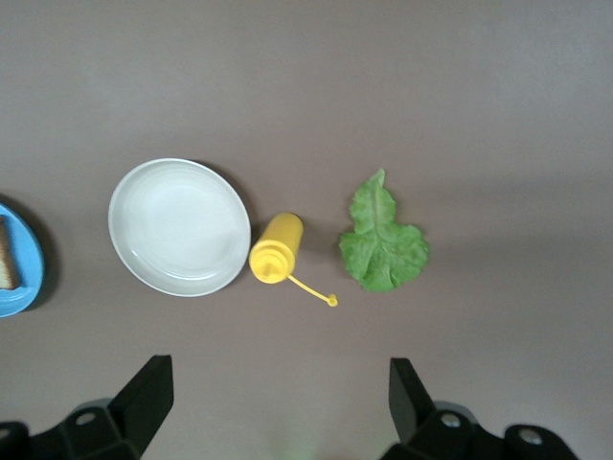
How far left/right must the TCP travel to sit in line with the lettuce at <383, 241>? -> 4.6 in right
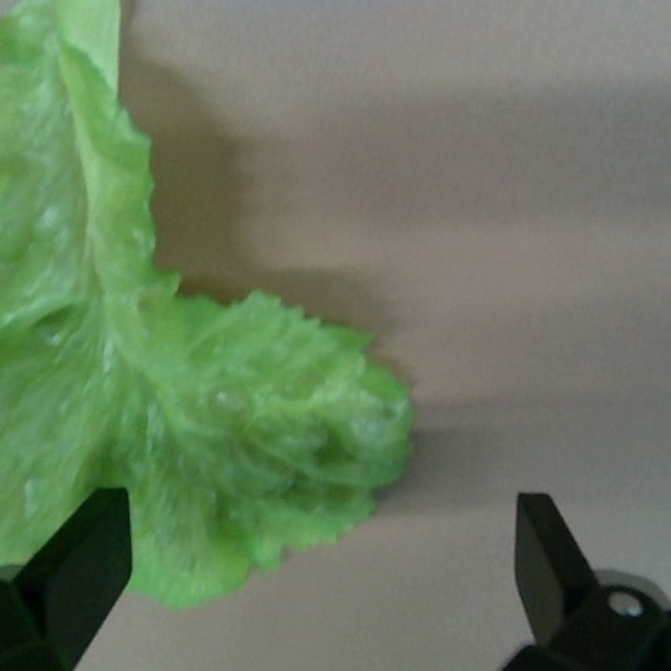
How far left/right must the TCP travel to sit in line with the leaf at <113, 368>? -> 2.0 in left
